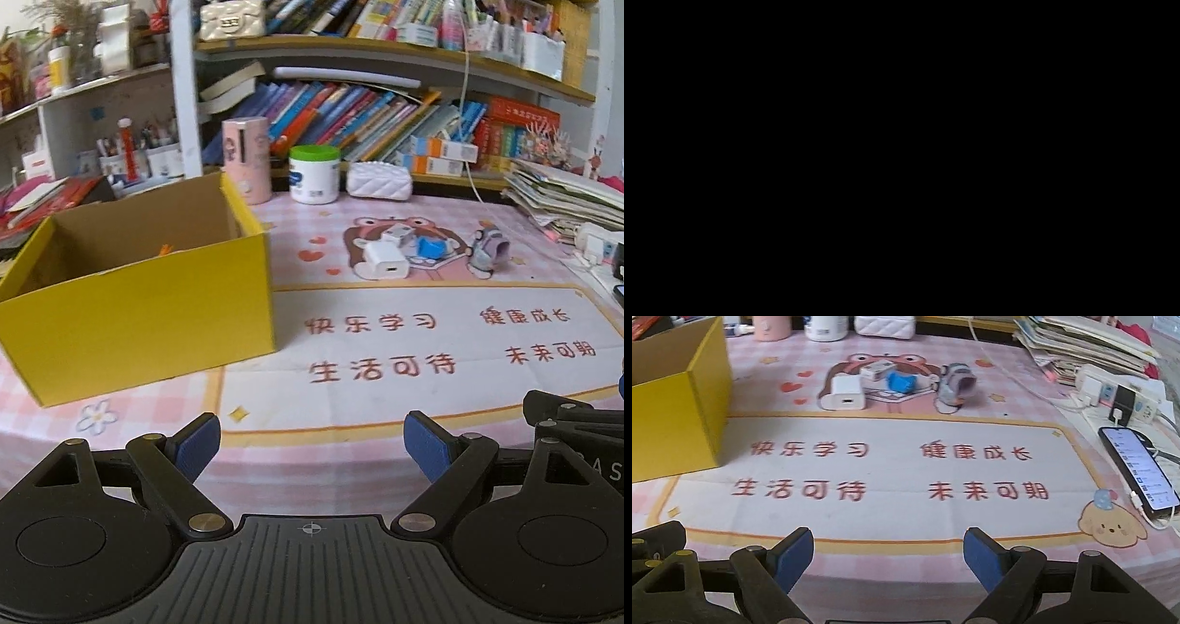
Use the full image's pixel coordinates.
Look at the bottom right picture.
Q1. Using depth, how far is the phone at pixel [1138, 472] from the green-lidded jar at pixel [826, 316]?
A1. 62 centimeters

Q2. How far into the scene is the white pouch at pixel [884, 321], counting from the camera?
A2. 63 centimeters

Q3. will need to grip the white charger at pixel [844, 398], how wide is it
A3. 4 centimeters

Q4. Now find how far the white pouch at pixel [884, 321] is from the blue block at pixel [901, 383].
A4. 24 centimeters

